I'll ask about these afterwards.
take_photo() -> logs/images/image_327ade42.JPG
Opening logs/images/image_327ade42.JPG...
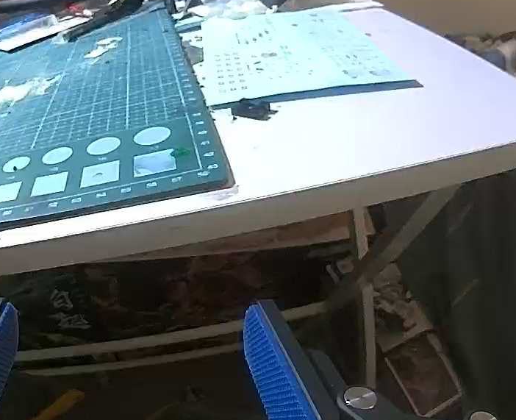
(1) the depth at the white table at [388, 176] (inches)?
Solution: 6.5
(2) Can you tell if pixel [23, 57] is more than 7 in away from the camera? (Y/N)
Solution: Y
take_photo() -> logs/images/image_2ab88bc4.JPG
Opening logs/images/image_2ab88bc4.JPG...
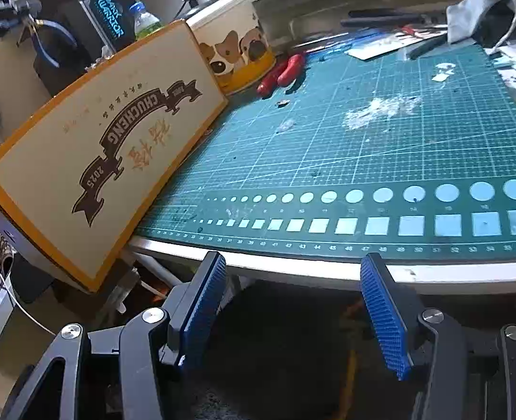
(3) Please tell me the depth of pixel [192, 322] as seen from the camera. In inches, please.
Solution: 3.2
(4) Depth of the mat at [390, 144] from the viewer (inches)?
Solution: 7.8
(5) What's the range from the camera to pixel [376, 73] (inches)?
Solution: 11.5
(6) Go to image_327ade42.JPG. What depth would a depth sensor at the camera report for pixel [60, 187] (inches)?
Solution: 6.6
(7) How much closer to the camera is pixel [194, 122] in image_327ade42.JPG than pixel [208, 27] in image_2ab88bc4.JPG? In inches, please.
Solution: 6.4
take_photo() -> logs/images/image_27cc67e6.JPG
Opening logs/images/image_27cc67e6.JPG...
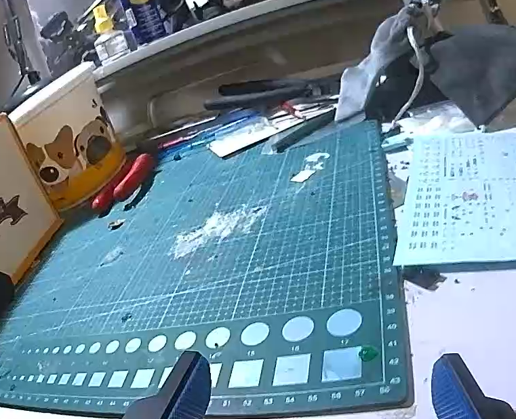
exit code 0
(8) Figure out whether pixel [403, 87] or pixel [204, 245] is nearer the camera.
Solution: pixel [204, 245]
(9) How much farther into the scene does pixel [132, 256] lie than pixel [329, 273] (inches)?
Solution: 4.1
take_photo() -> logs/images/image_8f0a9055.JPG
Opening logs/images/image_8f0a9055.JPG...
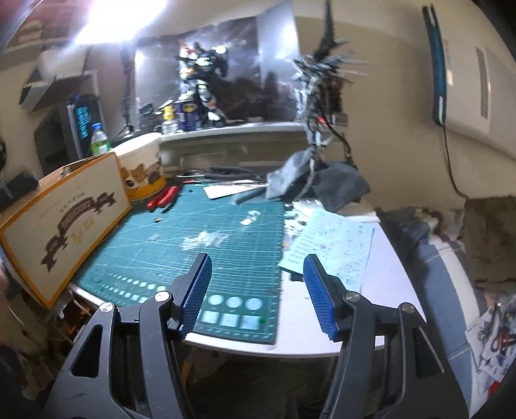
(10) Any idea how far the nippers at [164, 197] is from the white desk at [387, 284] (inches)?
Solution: 17.5
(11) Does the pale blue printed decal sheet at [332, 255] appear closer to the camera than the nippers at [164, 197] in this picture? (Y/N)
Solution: Y
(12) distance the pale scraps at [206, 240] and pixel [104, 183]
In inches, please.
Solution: 10.3
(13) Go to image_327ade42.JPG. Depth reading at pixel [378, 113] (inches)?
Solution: 7.9
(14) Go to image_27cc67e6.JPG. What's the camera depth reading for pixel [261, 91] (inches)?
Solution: 20.2
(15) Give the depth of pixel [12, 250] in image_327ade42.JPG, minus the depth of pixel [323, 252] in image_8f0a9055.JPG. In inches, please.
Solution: -4.8
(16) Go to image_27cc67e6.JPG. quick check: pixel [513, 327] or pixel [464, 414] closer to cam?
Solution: pixel [464, 414]
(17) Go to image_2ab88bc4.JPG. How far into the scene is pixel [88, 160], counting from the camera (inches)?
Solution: 9.4
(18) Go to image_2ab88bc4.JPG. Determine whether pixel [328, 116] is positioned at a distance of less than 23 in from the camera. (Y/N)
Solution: Y
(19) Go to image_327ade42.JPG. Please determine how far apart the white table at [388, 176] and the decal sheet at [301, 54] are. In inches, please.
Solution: 5.0
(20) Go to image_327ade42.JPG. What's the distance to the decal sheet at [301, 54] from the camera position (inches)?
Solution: 10.4
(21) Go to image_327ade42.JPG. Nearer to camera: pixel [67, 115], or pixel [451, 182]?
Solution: pixel [451, 182]
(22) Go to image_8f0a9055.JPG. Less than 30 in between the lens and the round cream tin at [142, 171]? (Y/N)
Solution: Y
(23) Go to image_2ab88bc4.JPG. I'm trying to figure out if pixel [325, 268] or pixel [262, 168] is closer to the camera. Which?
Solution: pixel [325, 268]
